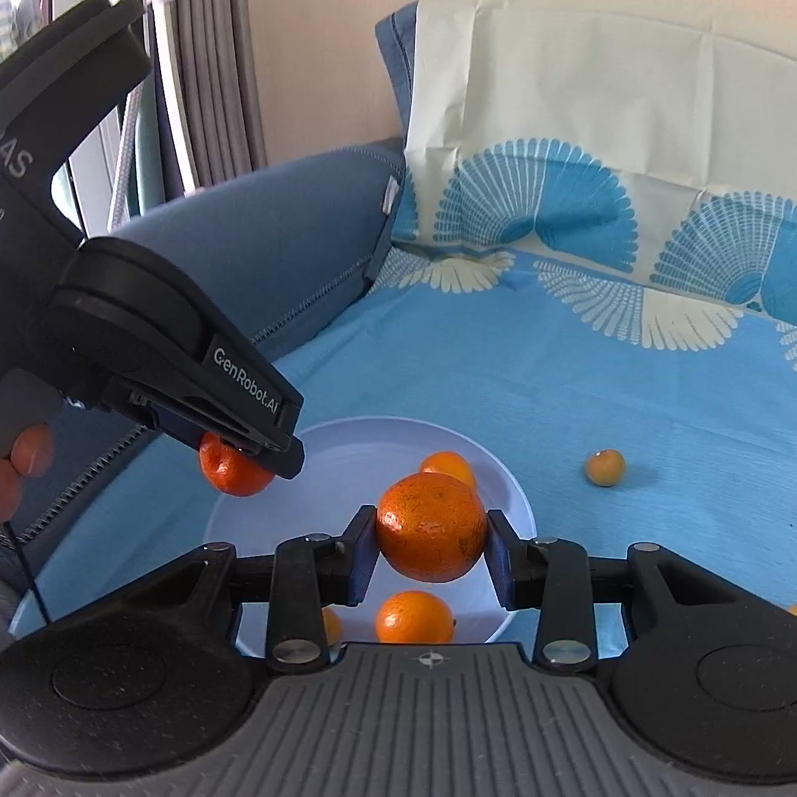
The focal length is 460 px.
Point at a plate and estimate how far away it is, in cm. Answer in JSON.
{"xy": [512, 491], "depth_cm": 27.4}
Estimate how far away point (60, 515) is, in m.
0.23
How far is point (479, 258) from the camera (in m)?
0.56
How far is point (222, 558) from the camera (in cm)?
8.3
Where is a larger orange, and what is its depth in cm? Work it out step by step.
Location: (430, 528)
Endpoints: (431, 472), (431, 583)
Size in pixels = 583 - 472 = 111 px
Actual size ≈ 3.1 cm
Depth = focal length * actual size / size in pixels = 460 * 3.1 / 111 = 12.8 cm
